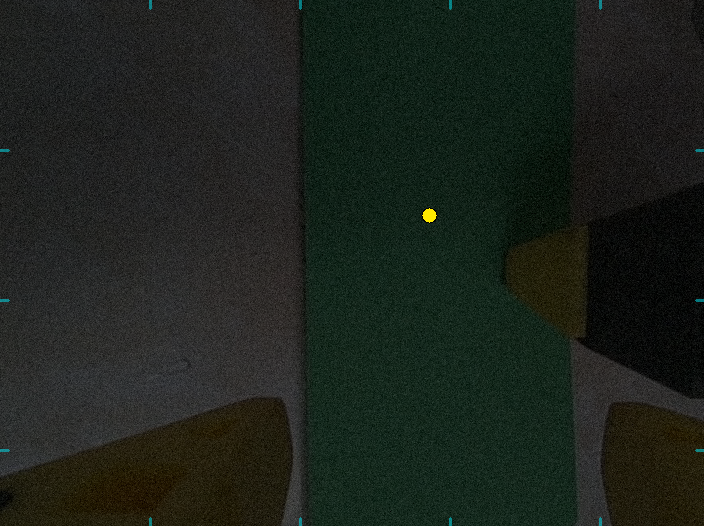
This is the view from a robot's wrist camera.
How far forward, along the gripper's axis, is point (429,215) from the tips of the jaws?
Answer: 10.8 centimeters from the fingertips.
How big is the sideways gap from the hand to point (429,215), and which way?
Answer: My estimate is 0.6 centimeters to the left.
